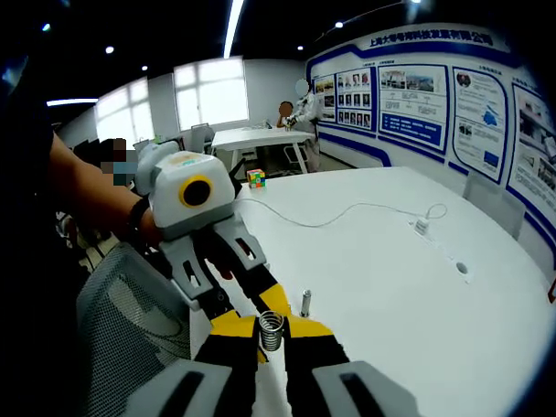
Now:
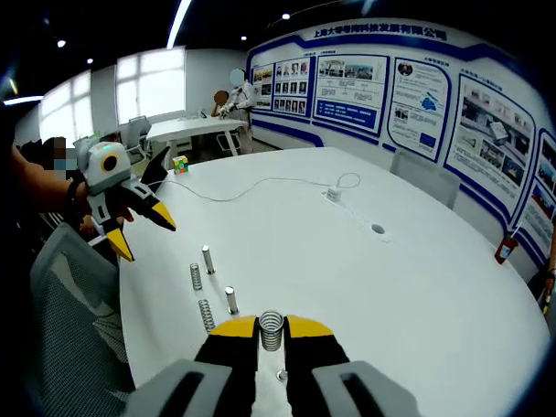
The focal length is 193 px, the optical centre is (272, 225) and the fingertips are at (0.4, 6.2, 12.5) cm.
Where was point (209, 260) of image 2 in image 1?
[308, 305]
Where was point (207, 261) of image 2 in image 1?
[304, 306]
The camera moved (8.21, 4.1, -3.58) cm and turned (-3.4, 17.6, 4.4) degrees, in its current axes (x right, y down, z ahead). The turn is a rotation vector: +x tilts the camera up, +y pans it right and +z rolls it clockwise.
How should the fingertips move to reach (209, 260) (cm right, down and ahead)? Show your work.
In image 1: (308, 305)
Lens distortion: too large to triangulate
Depth by eye ≈ 30.3 cm
Right of the camera ≈ -10.3 cm
Down from the camera ≈ 5.7 cm
Offset = (right, down, depth) - fingertips = (-10.3, 5.7, 30.3) - (0.4, 6.2, 12.5) = (-10.7, -0.5, 17.8) cm
Would closing now pinch that exact spot? no
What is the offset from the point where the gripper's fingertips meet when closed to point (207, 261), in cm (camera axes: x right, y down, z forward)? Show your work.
In image 1: (304, 306)
Lens distortion: too large to triangulate
Depth by eye ≈ 30.5 cm
Right of the camera ≈ -10.9 cm
Down from the camera ≈ 6.0 cm
Offset = (right, down, depth) - fingertips = (-10.9, 6.0, 30.5) - (0.4, 6.2, 12.5) = (-11.3, -0.2, 18.0) cm
Would closing now pinch that exact spot? no
